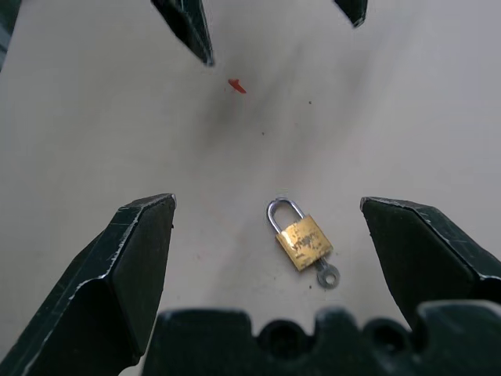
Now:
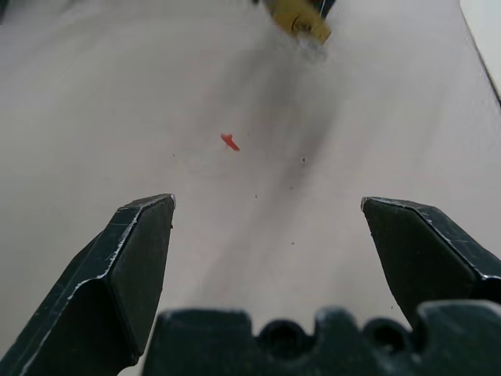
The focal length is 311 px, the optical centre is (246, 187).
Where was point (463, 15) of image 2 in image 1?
out of view
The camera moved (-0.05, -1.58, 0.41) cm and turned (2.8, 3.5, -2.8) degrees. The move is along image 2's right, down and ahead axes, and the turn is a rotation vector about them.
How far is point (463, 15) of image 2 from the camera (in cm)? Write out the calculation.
In image 1: out of view, so can't triangulate
Estimated depth ≈ 28.3 cm
